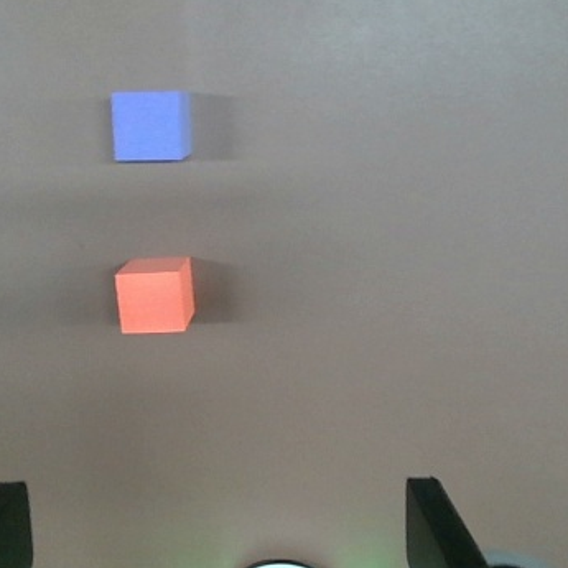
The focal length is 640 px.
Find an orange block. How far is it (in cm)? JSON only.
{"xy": [155, 287], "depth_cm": 60.2}
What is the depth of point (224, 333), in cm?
67.8
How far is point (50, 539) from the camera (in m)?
0.761
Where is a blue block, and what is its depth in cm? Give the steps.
Pixel: (152, 119)
Edges: (112, 125), (190, 125)
Apparent size = 190 - 112 = 78 px
Physical size ~ 6.9 cm
Depth = focal length * physical size / apparent size = 640 * 6.9 / 78 = 56.6 cm
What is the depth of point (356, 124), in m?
0.613
